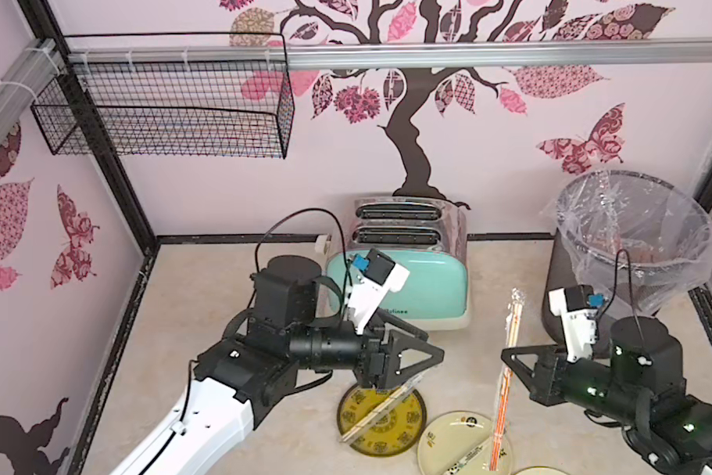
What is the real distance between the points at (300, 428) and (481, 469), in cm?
30.9
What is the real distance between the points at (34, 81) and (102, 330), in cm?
45.3
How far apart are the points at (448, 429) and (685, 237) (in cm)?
49.9
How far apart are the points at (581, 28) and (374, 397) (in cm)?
71.1
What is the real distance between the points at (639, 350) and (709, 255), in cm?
37.1
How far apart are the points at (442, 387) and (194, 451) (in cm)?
59.5
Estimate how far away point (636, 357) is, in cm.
57.9
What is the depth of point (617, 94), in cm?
104.1
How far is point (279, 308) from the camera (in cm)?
56.9
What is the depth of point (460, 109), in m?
1.060
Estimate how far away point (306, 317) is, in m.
0.600
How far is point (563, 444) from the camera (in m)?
0.935
